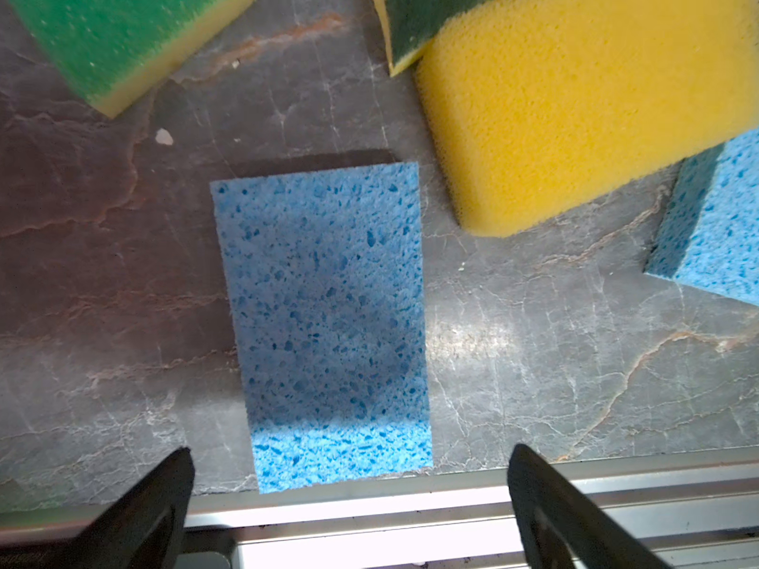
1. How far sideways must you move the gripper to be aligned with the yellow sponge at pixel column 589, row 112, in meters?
right by 0.082
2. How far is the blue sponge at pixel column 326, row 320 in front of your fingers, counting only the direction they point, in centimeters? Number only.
4.5
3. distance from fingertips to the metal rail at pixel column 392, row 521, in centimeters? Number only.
9.5
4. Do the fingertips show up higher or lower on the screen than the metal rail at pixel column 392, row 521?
higher
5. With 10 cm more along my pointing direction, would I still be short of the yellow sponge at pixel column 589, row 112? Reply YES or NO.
NO
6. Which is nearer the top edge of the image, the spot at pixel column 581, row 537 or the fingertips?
the fingertips
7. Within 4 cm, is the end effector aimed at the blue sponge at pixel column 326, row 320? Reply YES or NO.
YES
